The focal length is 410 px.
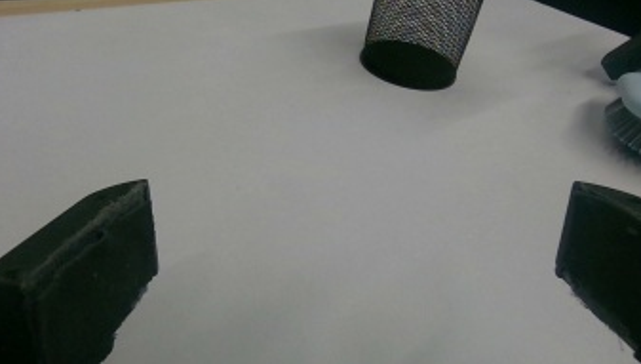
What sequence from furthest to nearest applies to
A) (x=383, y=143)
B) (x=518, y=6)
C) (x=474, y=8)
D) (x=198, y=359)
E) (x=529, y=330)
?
(x=518, y=6), (x=474, y=8), (x=383, y=143), (x=529, y=330), (x=198, y=359)

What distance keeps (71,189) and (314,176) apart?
119 millimetres

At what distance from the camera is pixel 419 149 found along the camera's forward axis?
0.263m

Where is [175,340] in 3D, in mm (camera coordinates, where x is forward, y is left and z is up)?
(149, 51, -56)

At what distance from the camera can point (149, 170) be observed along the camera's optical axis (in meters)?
0.211

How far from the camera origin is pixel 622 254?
7.5 cm

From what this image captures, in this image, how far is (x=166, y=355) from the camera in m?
0.144

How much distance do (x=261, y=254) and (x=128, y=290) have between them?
0.108 meters

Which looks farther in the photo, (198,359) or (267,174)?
(267,174)

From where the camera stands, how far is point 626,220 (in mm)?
74

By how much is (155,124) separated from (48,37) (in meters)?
0.138

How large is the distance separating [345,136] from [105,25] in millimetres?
220

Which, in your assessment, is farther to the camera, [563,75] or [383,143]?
[563,75]

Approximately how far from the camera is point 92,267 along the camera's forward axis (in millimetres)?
65

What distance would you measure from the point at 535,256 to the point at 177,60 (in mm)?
265

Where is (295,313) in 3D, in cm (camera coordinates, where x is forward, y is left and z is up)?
(16.4, 1.0, -5.1)

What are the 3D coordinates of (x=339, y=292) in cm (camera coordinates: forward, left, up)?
(17.5, -0.8, -4.6)

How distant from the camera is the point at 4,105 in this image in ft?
0.760

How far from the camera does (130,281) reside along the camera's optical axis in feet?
0.250

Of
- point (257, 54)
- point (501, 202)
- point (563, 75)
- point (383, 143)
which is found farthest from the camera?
point (563, 75)

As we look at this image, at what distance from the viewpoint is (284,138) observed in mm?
250

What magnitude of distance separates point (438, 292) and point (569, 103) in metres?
0.264

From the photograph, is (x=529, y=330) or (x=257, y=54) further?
(x=257, y=54)
